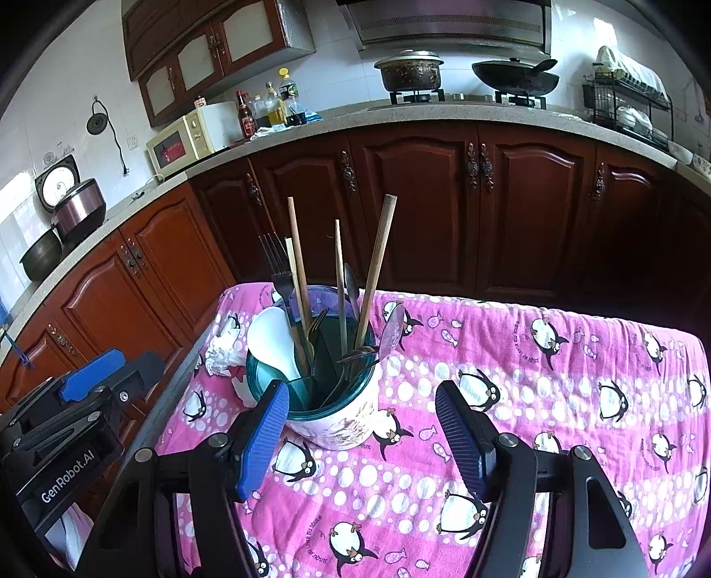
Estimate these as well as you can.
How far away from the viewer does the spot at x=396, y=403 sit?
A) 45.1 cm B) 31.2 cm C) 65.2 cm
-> B
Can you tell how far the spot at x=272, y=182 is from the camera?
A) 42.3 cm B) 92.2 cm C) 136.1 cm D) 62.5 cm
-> B
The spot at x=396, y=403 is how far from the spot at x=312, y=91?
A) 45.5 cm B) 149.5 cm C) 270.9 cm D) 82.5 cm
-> B
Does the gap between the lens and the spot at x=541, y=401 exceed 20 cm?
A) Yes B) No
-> A
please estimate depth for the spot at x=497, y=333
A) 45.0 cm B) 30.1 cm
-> B
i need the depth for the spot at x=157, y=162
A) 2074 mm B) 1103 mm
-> B
